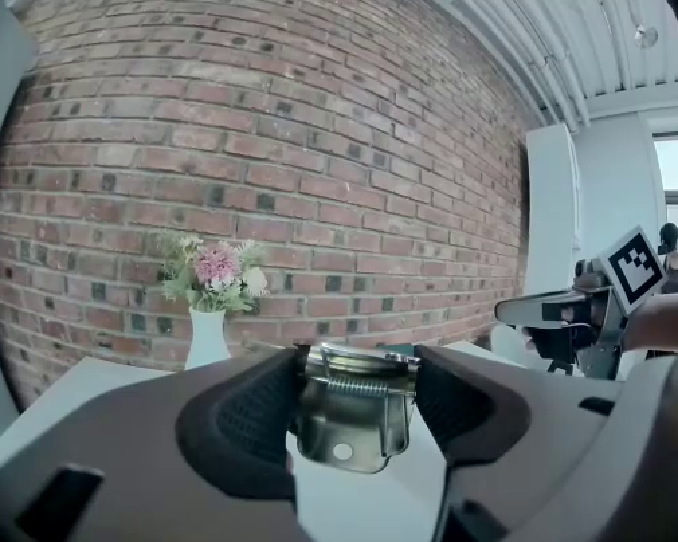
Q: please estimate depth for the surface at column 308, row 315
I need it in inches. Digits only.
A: 20.6
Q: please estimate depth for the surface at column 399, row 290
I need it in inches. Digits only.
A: 24.8
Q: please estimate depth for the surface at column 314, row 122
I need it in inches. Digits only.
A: 17.4
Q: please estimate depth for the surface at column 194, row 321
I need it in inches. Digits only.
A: 11.9
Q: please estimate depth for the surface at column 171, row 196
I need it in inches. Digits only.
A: 14.0
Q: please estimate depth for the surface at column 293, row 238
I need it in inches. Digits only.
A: 18.7
